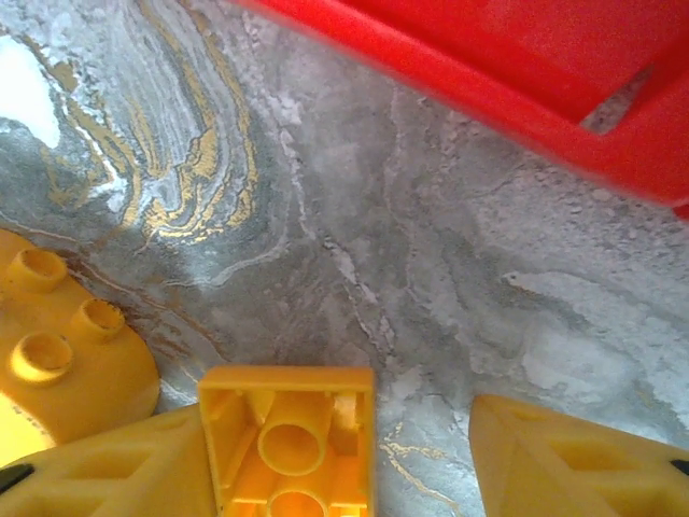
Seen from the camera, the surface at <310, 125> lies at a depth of 83 millimetres.
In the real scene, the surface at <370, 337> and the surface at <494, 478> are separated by 37 millimetres, point to point.
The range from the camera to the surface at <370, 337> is 95 millimetres.
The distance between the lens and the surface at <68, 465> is 64 millimetres.
